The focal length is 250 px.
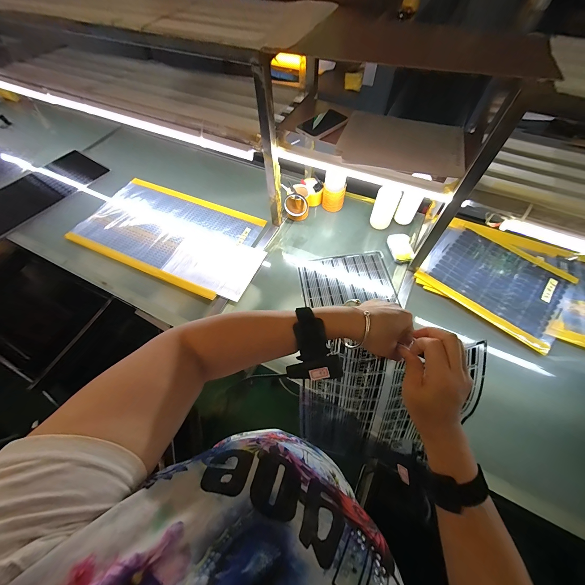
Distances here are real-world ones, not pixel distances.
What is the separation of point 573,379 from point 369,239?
67.9 centimetres

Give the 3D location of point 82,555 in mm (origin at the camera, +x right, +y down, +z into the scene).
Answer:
(-113, 141, 135)

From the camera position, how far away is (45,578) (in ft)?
0.405

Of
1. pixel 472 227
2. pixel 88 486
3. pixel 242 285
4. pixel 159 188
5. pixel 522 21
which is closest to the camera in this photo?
pixel 88 486

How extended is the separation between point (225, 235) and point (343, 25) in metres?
1.516

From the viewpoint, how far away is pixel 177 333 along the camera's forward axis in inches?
11.17

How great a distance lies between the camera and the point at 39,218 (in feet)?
2.830

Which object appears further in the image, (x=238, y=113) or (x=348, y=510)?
(x=238, y=113)

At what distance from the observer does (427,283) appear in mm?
790

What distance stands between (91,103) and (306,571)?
48.53 inches

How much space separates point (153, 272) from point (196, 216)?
11.09 inches

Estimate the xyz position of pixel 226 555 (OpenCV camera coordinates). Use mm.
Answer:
(-43, 172, 165)

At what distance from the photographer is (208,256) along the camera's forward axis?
2.756 feet

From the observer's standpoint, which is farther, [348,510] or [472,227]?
[472,227]

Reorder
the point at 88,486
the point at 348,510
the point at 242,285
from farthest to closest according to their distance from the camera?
the point at 242,285 → the point at 348,510 → the point at 88,486

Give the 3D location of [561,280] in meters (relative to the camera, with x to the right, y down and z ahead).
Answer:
(0.830, -0.038, 0.778)

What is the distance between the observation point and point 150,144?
3.819ft

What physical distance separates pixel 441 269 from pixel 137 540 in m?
0.903

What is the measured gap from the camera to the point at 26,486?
139 mm

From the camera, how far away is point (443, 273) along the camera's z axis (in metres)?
0.804

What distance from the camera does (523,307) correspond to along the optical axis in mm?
734

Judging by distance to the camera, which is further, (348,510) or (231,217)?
(231,217)

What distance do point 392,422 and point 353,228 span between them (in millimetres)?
646
